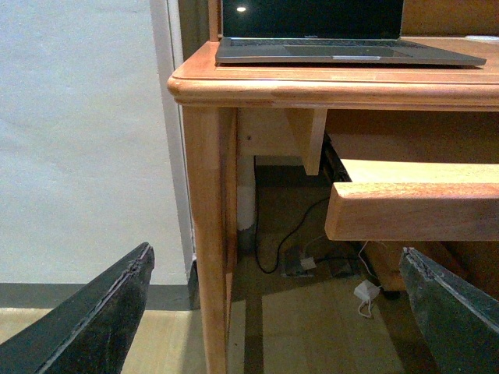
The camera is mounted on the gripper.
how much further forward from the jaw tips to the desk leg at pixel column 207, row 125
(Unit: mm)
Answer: 236
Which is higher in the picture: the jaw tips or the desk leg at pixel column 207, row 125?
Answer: the desk leg at pixel column 207, row 125
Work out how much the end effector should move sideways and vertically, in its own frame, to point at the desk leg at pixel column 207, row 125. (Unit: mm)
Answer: left: 52 / down: 32
